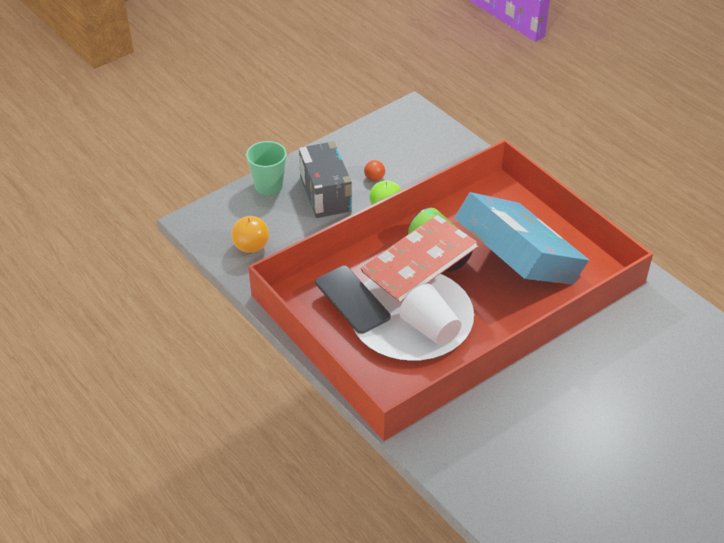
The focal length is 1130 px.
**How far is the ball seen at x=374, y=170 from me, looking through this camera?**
About 7.3 feet

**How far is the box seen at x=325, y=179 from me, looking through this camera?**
About 7.1 feet

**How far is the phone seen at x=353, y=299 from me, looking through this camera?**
About 6.6 feet

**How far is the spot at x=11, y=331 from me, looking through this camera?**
About 9.5 feet

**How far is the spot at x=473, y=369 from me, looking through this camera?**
About 6.1 feet

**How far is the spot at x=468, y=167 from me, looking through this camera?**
About 7.3 feet

